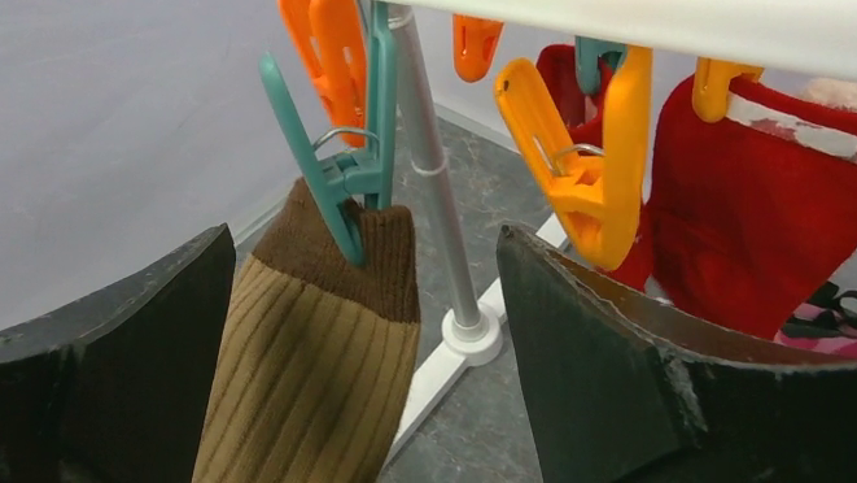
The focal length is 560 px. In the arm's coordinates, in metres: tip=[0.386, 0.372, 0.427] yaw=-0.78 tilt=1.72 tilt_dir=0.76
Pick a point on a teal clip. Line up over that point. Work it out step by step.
Teal clip: pixel (352, 172)
Where the gripper would land: (369, 250)
Error right in the image: about -0.001 m
Error up in the image: about 0.016 m
Image right, in the arm's axes = (cos(yaw), sin(yaw)) = (cos(-0.78), sin(-0.78)) = (0.711, -0.703)
Image up, in the arm's axes = (-sin(yaw), cos(yaw)) = (0.703, 0.711)
Move = error right * image right + error up * image up = -0.001 * (0.711, -0.703) + 0.016 * (0.703, 0.711) = (0.011, 0.012) m
Target = tip + move = (0.386, 0.372) + (0.011, 0.012) = (0.397, 0.384) m
Distance to move = sqrt(0.011^2 + 0.012^2) = 0.016 m
Lined up to begin with (within 0.02 m)? 0.016 < 0.02, so yes
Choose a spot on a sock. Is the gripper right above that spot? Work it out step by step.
Sock: pixel (322, 327)
Where the gripper would land: (369, 250)
Error right in the image: about -0.016 m
Error up in the image: about -0.015 m
Image right, in the arm's axes = (cos(yaw), sin(yaw)) = (cos(-0.78), sin(-0.78)) = (0.711, -0.703)
Image up, in the arm's axes = (-sin(yaw), cos(yaw)) = (0.703, 0.711)
Move = error right * image right + error up * image up = -0.016 * (0.711, -0.703) + (-0.015) * (0.703, 0.711) = (-0.022, 0.001) m
Target = tip + move = (0.386, 0.372) + (-0.022, 0.001) = (0.364, 0.373) m
Distance to move = sqrt((-0.022)^2 + 0.001^2) = 0.022 m
Lined up (within 0.02 m)? 0.022 >= 0.02, so no
